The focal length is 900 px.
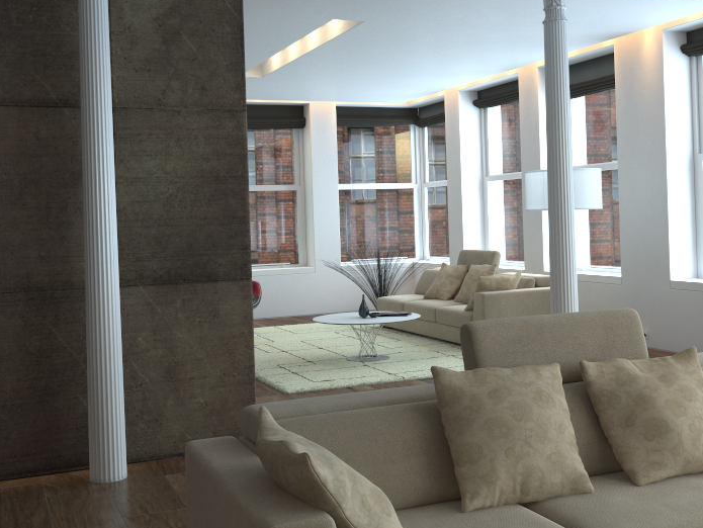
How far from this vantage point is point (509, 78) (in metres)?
10.8

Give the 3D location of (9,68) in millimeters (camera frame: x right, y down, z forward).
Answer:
(-1838, -1053, 4817)

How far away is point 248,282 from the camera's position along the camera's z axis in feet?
17.6

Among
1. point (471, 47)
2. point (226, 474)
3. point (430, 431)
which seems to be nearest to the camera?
point (226, 474)

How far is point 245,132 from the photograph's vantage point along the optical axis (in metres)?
5.32

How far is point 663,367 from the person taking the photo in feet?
11.1

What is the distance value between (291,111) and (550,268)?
296 inches

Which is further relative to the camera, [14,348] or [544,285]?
[544,285]

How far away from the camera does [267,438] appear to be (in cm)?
256

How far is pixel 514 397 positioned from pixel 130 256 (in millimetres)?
2757

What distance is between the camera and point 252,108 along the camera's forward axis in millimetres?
12555

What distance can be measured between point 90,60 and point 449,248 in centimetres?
806

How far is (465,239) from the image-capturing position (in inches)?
468

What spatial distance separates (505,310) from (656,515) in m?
5.89

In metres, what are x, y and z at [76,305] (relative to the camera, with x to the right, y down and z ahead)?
(-1.52, 0.23, 5.00)

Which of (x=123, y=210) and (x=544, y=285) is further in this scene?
(x=544, y=285)

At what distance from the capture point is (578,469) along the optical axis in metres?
3.04

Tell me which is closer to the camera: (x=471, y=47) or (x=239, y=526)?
(x=239, y=526)

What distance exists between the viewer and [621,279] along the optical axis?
893 cm

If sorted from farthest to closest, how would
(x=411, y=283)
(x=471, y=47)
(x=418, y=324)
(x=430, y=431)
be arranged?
(x=411, y=283) → (x=418, y=324) → (x=471, y=47) → (x=430, y=431)

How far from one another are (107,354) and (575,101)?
273 inches

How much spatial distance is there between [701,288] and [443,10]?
11.1ft

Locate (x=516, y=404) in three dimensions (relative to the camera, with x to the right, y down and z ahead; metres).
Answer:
(0.56, 0.47, 3.05)
